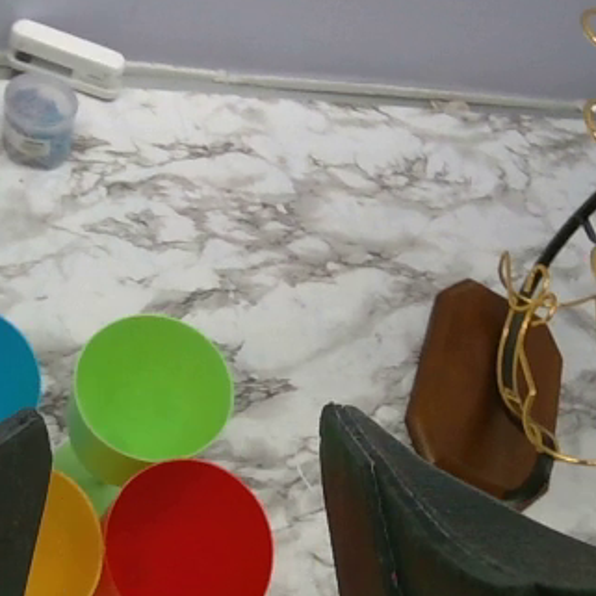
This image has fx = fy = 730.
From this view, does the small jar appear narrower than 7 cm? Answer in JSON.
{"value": true}
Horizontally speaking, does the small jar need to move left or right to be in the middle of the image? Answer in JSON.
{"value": "right"}
